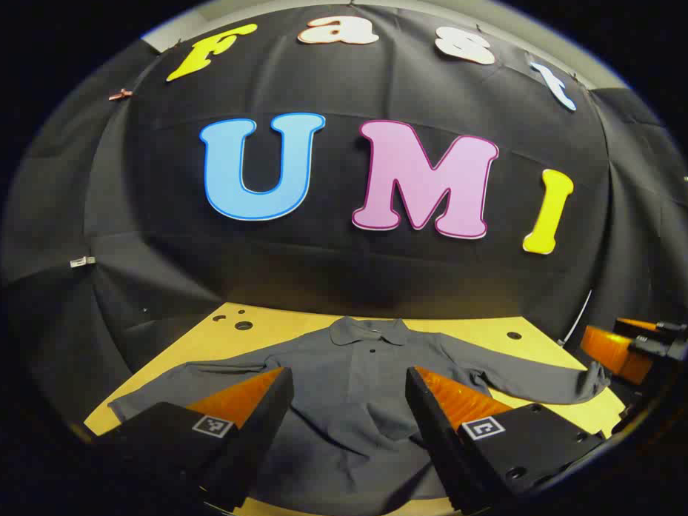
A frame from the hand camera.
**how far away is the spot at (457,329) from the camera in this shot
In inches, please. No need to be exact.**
25 in

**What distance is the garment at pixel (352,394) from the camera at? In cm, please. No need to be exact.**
39 cm

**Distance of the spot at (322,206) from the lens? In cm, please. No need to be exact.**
55 cm

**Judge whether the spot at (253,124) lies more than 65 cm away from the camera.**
no

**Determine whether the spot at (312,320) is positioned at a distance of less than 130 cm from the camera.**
yes

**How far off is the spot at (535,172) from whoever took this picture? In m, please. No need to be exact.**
0.45 m

